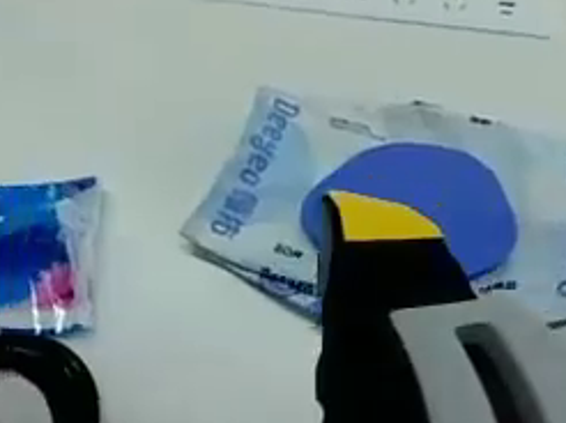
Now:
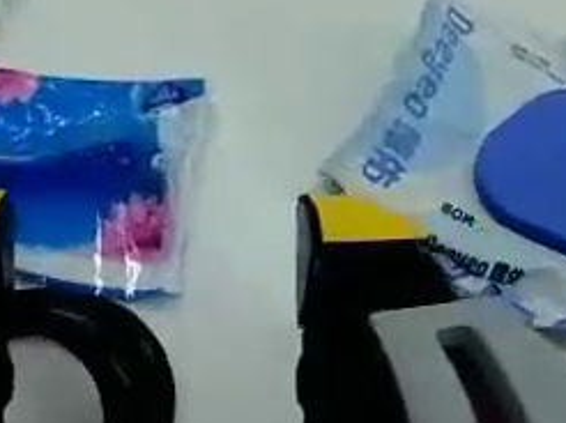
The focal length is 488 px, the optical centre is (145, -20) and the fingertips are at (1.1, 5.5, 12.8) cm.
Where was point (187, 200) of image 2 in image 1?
[90, 262]
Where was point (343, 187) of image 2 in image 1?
[198, 242]
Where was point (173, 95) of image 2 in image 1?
[75, 189]
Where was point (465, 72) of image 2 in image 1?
[294, 145]
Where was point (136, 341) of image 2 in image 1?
[68, 364]
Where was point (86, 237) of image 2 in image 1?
[24, 296]
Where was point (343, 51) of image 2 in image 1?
[201, 142]
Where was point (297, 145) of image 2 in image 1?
[167, 215]
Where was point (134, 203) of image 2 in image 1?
[55, 268]
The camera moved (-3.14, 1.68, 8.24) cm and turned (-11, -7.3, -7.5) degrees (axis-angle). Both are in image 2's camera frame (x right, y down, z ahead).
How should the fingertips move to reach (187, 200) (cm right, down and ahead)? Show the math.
Same point in image 1: (90, 262)
Lens distortion: too large to triangulate
Depth by eye ≈ 18.6 cm
Right of the camera ≈ 1.7 cm
Down from the camera ≈ 9.1 cm
Offset = (right, down, depth) - fingertips = (1.7, 9.1, 18.6) - (1.1, 5.5, 12.8) = (0.6, 3.6, 5.8) cm
Between the fingers? no
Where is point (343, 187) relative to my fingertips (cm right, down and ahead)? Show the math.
Same point in image 1: (198, 242)
Lens distortion: too large to triangulate
Depth by eye ≈ 15.7 cm
Right of the camera ≈ 7.3 cm
Down from the camera ≈ 7.6 cm
Offset = (right, down, depth) - fingertips = (7.3, 7.6, 15.7) - (1.1, 5.5, 12.8) = (6.2, 2.1, 2.9) cm
Between the fingers? no
